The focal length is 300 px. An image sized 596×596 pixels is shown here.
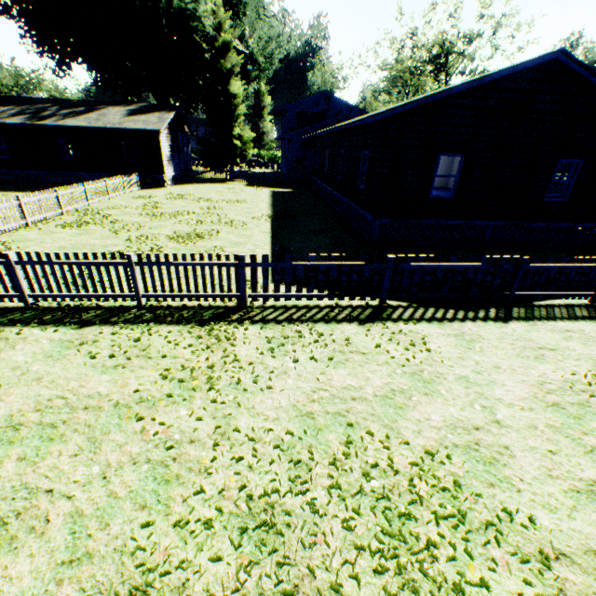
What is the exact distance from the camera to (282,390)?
15.8 feet

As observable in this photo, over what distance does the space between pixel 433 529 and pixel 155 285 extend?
22.2ft

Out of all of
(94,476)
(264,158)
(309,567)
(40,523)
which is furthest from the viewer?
(264,158)

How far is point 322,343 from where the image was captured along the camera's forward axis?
19.9ft

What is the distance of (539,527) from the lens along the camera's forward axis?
3.18 meters

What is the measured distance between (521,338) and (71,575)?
8099 millimetres

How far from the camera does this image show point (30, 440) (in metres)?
3.87

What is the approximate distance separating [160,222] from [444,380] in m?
14.5

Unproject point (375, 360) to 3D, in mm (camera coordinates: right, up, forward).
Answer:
(1469, -1187, 5629)

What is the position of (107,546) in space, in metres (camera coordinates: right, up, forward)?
(-1.85, -2.41, 2.89)

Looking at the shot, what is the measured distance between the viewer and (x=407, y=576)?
2.77 m

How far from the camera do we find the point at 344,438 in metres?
4.09

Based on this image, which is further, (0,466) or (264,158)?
(264,158)

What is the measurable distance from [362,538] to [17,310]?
8.25 m

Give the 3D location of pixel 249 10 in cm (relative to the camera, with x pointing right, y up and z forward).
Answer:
(-692, 4064, 4216)

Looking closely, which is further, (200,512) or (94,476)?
(94,476)

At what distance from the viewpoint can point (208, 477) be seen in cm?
351

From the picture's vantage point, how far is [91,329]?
6.21 m

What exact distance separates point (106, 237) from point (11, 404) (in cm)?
940

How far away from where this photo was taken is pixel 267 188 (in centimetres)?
2886

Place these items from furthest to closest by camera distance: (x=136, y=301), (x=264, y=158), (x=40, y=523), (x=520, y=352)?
(x=264, y=158) → (x=136, y=301) → (x=520, y=352) → (x=40, y=523)

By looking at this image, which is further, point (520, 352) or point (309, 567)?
point (520, 352)

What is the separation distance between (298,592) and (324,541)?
0.46 metres
